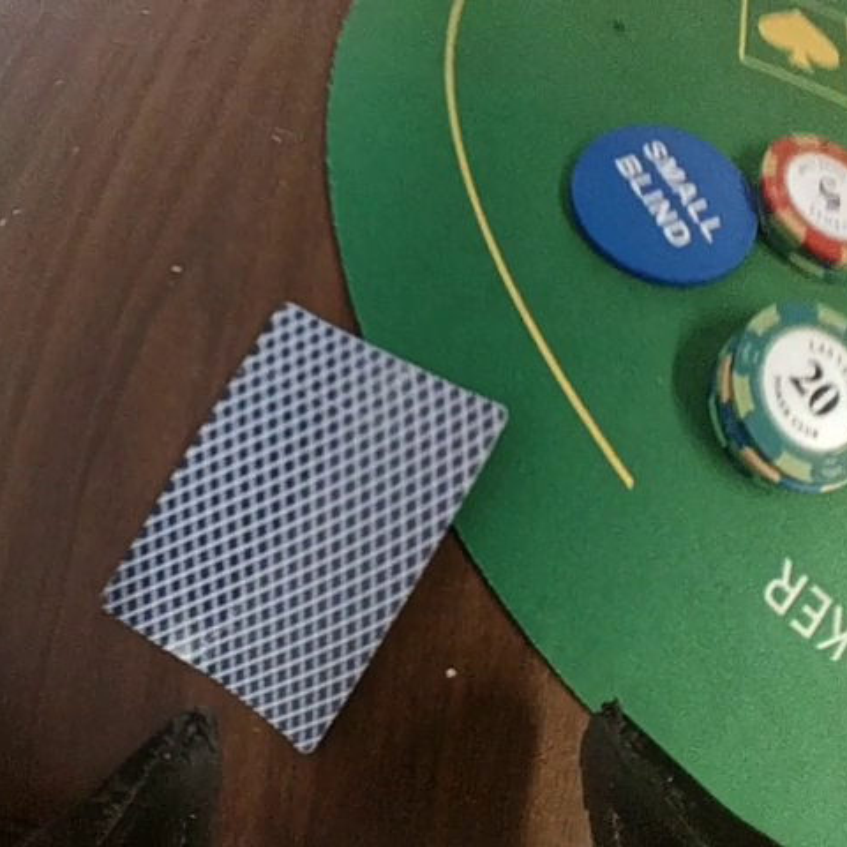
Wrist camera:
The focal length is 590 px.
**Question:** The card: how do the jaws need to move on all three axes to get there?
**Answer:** left 2.6 centimetres, then up 1.2 centimetres, then forward 4.2 centimetres

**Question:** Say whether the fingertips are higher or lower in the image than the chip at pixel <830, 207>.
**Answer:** lower

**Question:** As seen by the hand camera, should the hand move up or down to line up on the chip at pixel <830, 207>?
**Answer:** up

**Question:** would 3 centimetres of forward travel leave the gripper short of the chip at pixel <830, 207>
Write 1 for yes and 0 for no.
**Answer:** 1

